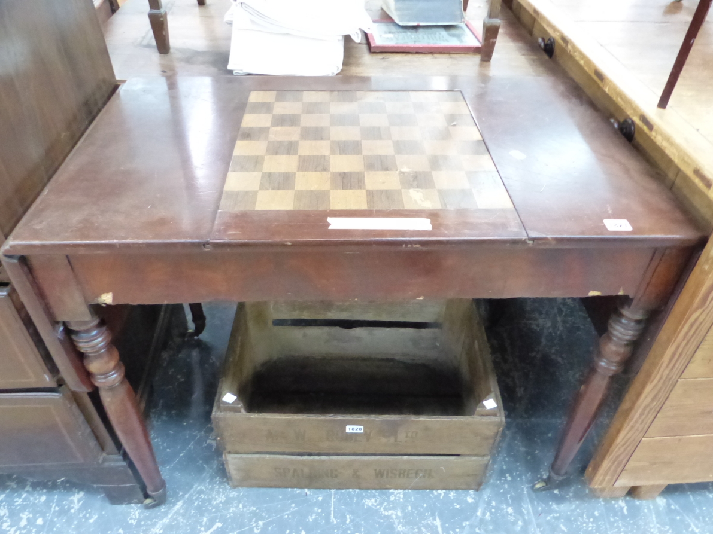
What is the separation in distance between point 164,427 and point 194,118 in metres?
0.79

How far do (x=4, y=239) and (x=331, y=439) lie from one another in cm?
68

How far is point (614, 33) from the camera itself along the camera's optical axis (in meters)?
1.18

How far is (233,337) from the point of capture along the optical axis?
112 cm

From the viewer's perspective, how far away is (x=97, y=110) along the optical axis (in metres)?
0.99

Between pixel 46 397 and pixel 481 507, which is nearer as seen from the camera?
pixel 46 397

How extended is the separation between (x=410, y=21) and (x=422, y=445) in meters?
1.07

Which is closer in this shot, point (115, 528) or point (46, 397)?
point (46, 397)

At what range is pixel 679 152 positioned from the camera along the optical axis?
2.44ft

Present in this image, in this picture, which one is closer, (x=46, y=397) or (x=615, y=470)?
(x=46, y=397)

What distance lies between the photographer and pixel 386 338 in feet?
4.35

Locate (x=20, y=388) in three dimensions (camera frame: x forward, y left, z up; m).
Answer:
(0.89, 0.59, -0.21)

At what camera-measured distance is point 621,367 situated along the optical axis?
35.5 inches

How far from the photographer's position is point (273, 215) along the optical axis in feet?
2.35

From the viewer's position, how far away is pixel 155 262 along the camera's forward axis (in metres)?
0.71

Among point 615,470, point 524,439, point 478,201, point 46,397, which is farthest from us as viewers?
point 524,439

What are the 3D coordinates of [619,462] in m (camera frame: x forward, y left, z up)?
(1.05, -0.54, -0.40)

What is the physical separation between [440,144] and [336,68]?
0.40 metres

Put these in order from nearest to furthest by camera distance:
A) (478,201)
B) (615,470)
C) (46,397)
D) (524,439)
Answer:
(478,201), (46,397), (615,470), (524,439)

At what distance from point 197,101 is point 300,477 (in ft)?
2.73

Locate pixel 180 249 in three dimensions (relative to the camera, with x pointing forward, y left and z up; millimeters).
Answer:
(676, 233, 24)

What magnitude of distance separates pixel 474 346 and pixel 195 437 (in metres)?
0.72

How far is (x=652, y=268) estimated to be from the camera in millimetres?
755
